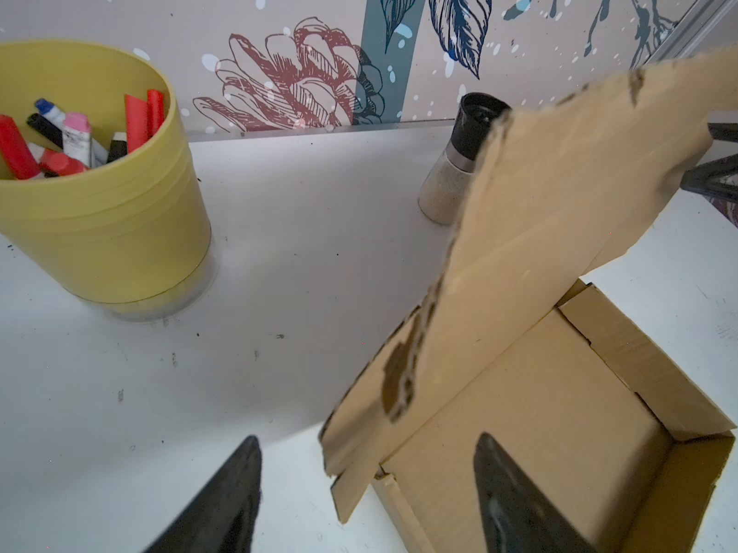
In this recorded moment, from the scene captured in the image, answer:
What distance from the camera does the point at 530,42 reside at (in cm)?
51.1

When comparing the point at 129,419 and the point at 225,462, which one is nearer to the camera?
the point at 225,462

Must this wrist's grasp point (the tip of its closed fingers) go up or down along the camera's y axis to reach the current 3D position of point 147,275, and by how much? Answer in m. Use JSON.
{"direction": "up", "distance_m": 0.050}

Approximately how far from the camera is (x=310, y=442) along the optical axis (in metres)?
0.248

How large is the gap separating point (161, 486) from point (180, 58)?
1.293 feet

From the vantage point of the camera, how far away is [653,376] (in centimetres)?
31.0

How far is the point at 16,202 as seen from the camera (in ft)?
0.454

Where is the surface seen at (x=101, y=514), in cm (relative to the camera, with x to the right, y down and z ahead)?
(-17.2, 14.3, 20.1)

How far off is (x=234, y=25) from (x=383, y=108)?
233 mm

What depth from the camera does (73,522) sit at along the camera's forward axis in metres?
0.197

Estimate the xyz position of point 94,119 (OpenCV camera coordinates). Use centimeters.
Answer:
(-19.2, -10.3, 21.4)

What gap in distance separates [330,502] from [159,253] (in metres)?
0.203

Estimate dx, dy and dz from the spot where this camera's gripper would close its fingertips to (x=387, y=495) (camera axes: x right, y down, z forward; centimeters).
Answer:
(1.4, 8.6, 11.3)

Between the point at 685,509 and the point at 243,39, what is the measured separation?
0.586 metres

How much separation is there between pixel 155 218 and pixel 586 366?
16.10 inches

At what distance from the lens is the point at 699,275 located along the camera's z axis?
45.8cm

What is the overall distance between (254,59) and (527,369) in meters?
0.455

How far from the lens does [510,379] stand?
310 mm

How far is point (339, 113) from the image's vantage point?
472 millimetres

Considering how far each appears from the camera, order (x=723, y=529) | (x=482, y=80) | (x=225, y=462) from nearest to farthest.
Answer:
1. (x=225, y=462)
2. (x=723, y=529)
3. (x=482, y=80)

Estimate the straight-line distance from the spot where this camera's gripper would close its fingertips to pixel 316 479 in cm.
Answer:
17.2

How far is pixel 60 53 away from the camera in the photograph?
0.184 m

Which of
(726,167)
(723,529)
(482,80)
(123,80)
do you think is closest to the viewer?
(123,80)

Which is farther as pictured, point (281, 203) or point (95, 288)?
point (281, 203)

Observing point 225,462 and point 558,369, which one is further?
point 558,369

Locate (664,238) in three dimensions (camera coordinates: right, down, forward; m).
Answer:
(0.460, -0.056, 0.487)

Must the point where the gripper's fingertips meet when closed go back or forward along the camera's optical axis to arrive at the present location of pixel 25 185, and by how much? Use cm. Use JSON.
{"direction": "forward", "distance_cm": 3.7}
